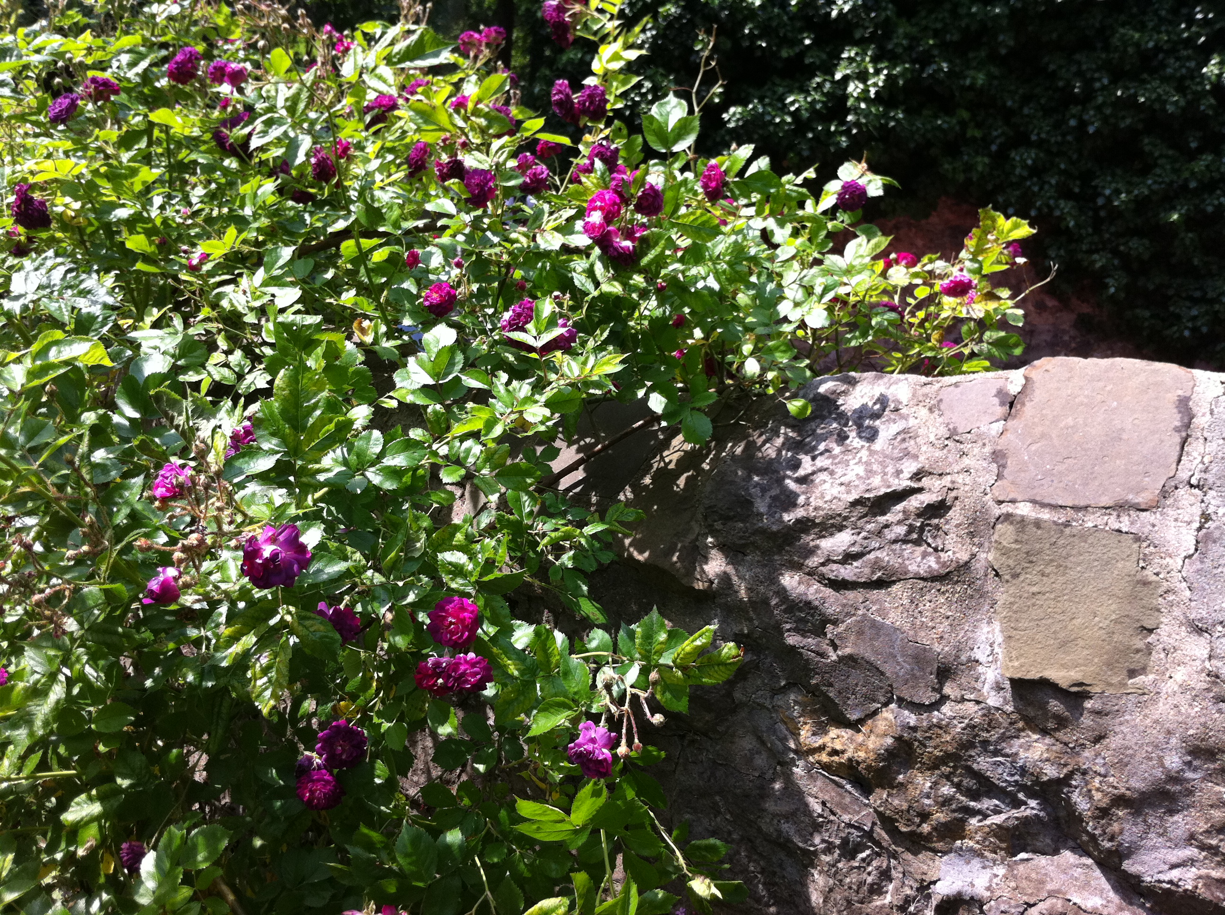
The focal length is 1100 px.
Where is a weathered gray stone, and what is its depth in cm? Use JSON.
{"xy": [1095, 434], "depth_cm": 121.8}
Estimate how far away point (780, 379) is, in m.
1.371
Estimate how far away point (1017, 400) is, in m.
1.265
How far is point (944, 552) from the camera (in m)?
1.238
